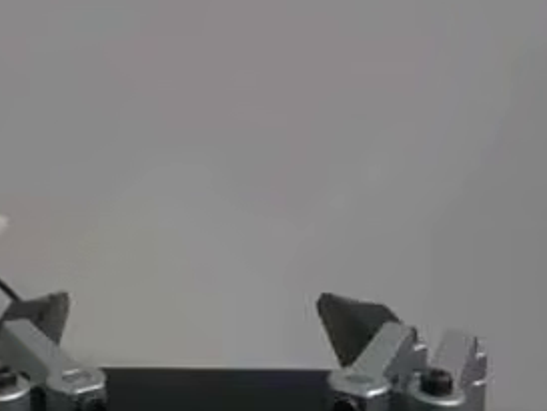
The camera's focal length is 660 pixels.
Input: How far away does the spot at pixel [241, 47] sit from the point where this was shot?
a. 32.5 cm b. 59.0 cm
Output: b. 59.0 cm
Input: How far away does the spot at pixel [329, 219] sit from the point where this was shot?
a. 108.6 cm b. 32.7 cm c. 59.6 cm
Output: c. 59.6 cm
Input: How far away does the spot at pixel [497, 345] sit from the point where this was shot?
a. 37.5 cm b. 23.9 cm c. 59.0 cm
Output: c. 59.0 cm
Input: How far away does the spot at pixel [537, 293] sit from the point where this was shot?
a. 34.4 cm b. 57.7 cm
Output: b. 57.7 cm
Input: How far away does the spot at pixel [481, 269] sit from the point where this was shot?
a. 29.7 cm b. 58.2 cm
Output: b. 58.2 cm
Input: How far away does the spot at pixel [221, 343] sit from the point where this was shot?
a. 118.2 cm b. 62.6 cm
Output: b. 62.6 cm
